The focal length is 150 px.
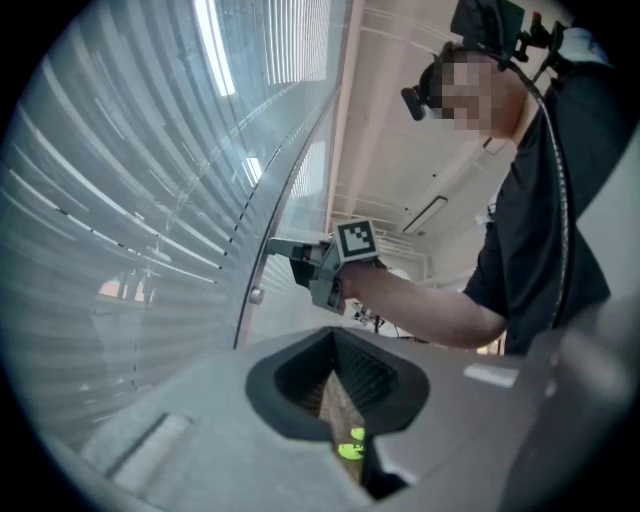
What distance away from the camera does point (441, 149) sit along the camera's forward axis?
181.4cm

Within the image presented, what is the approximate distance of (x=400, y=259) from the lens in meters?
4.100

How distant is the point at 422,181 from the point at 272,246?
3.415 meters

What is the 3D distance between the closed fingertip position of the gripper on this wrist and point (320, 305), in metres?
0.134

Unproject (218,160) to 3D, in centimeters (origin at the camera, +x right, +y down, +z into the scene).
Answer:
(-13.0, -11.7, 14.6)

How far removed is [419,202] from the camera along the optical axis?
9.867 feet

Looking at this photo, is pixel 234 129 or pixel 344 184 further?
pixel 344 184

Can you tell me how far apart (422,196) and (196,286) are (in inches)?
150.06

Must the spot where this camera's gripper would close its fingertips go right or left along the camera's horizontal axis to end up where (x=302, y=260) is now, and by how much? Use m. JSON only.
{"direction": "left", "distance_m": 0.042}

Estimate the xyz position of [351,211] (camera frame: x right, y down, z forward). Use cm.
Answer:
(73.9, -116.6, 391.6)

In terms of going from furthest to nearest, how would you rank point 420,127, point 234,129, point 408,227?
point 408,227
point 420,127
point 234,129

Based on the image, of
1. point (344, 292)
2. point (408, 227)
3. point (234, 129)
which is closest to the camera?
point (234, 129)

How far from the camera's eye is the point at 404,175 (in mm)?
2560

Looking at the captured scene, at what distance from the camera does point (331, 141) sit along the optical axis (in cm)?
114.0

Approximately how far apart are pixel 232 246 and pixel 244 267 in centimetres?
4.7

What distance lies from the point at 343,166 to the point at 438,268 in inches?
147.26

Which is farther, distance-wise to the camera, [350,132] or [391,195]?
[391,195]

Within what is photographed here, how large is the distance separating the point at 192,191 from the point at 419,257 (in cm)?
477.6

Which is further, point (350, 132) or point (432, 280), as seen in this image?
point (432, 280)

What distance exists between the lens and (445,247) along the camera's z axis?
3558 millimetres

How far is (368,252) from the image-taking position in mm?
219

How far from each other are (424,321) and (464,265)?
164.07 inches

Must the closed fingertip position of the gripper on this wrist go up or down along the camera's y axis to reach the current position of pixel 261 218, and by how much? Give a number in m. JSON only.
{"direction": "up", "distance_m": 0.126}

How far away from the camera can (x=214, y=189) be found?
156 millimetres

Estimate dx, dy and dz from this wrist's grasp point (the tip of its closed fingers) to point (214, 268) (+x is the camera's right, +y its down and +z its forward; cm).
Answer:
(-16.1, -3.4, 7.4)

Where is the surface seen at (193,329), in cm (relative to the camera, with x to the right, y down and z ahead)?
(-16.7, 9.6, 14.7)

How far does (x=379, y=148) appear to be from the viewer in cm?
219.6
